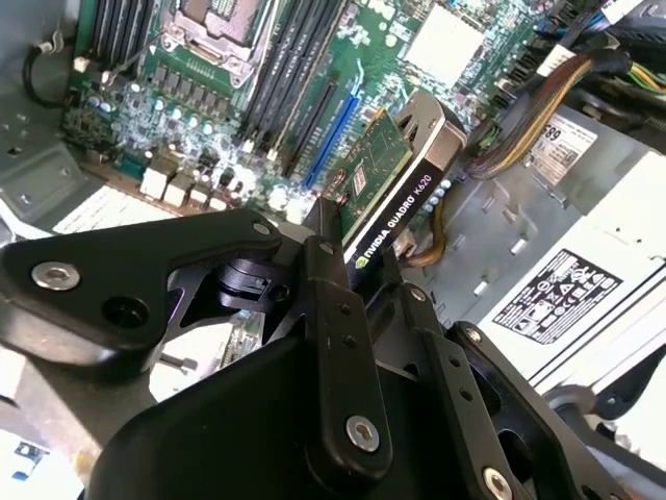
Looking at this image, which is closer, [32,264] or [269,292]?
[32,264]

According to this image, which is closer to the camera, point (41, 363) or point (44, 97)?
point (41, 363)

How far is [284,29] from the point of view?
304 millimetres

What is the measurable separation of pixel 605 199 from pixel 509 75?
0.14 metres

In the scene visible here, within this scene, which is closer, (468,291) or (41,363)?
(41,363)

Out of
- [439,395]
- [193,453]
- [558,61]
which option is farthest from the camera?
[558,61]

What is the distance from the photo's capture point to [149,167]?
0.34 metres

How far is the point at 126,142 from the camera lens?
1.158 ft

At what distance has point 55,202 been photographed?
0.928 feet

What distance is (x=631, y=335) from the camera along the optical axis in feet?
1.69

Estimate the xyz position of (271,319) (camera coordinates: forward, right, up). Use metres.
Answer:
(0.117, -0.017, -0.020)

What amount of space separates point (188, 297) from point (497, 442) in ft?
0.24

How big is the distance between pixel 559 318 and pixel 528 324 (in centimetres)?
2.0

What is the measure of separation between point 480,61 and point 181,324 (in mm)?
311

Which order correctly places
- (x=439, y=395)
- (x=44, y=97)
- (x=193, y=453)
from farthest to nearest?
(x=44, y=97) > (x=439, y=395) > (x=193, y=453)

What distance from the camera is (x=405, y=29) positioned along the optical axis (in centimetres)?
30.7

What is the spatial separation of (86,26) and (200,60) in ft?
0.28

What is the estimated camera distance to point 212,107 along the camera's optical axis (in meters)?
0.34

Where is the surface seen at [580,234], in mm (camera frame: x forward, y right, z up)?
(235, 143, 8)

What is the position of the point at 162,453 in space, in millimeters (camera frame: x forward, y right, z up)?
(55, -23, -28)

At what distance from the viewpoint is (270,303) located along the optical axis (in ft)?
0.37

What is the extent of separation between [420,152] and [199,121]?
0.27 m

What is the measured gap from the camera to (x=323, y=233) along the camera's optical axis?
0.13m
